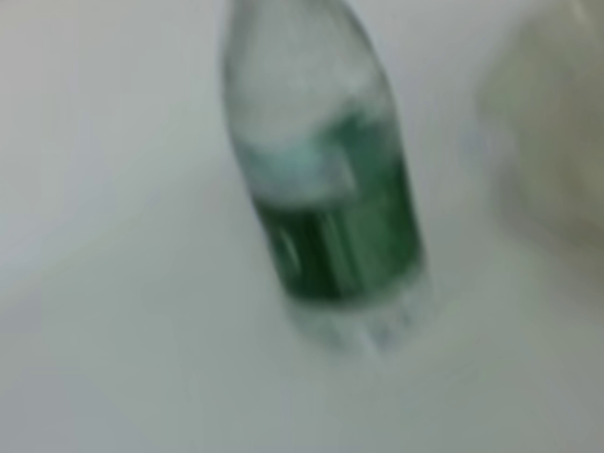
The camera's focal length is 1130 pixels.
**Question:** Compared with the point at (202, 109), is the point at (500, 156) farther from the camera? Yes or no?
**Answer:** No

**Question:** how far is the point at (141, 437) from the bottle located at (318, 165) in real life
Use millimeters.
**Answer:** 132 millimeters

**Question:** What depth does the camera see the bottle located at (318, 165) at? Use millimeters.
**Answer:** 388 millimeters

